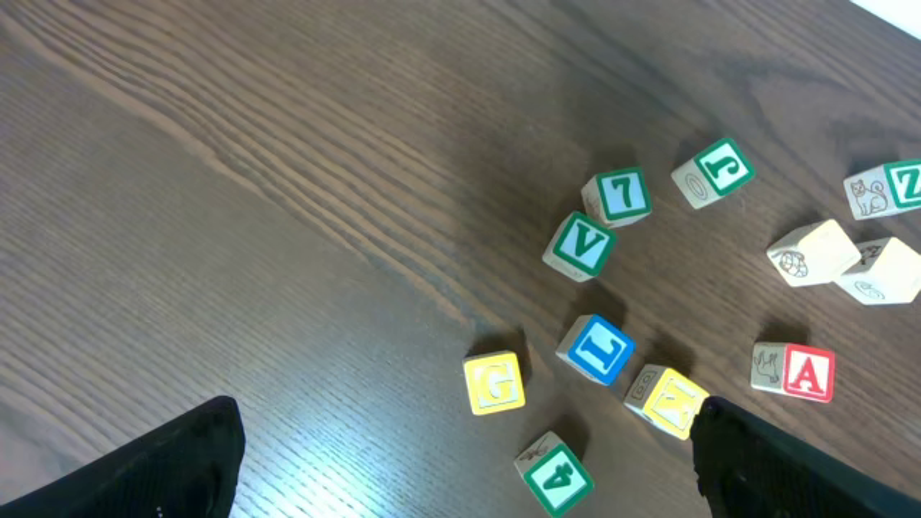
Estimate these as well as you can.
(1) When the yellow cube at (491, 369) is pulled away from the pale wooden cube at (813, 253), which side of the yellow cube at (491, 369) goes last, left or right?
Solution: right
(2) If the aim is to nudge the yellow cube at (491, 369) so it ends up nearer the pale wooden cube at (813, 253), should the gripper contact the yellow cube at (491, 369) on its right or left side from the camera's perspective?
Solution: left
(3) If objects were handed over in order from the top of the image to the bottom, which of the yellow cube at (491, 369) or the pale wooden cube at (813, 253) would be handed over first?
Solution: the pale wooden cube
